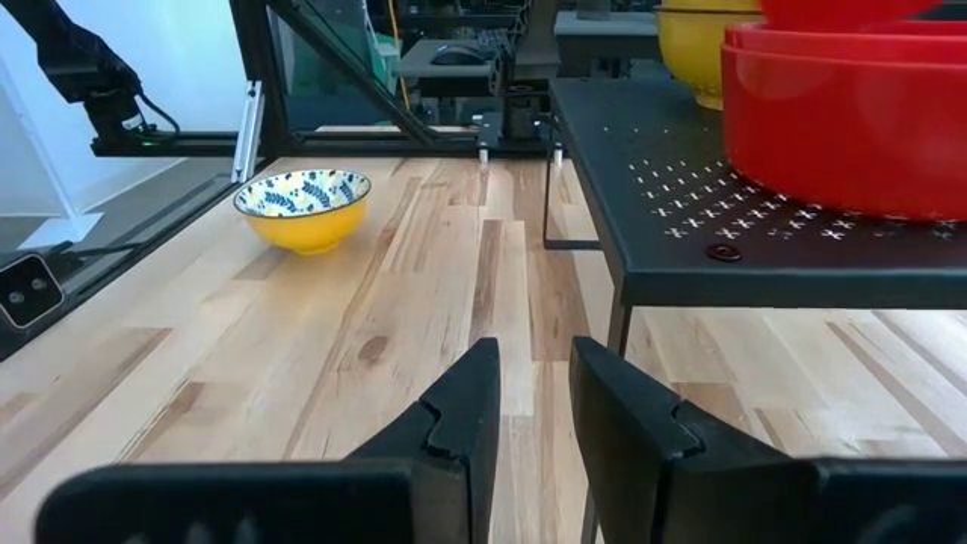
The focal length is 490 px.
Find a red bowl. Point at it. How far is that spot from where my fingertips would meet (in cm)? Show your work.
Where the fingertips would meet: at (537, 357), depth ≈ 10.9 cm
Red bowl: at (848, 127), depth ≈ 14.2 cm
Ahead = object depth − fingertip depth = 14.2 − 10.9 = 3.3 cm
Right of the fingertips ≈ 9.4 cm
Down from the fingertips ≈ -6.1 cm
Distance = √(ahead² + right² + down²) = √(3.3² + 9.4² + (-6.1)²) = 11.7 cm
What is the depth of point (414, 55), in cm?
126.2
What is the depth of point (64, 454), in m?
0.27
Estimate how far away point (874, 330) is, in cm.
35.7
